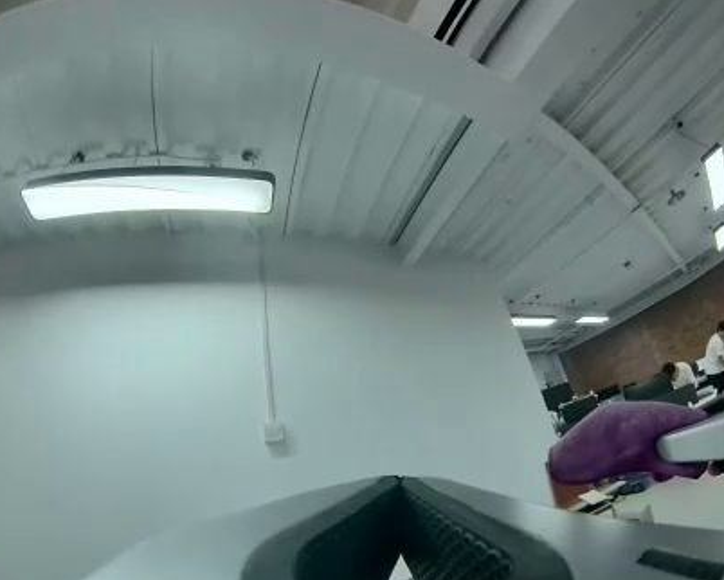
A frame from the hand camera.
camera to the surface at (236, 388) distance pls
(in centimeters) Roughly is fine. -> 119
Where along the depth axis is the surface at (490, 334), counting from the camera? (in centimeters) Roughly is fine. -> 192
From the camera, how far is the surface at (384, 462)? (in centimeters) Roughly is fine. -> 116
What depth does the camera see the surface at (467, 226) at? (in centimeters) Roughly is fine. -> 210
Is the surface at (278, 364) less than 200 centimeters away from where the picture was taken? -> Yes
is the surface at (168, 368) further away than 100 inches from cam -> No
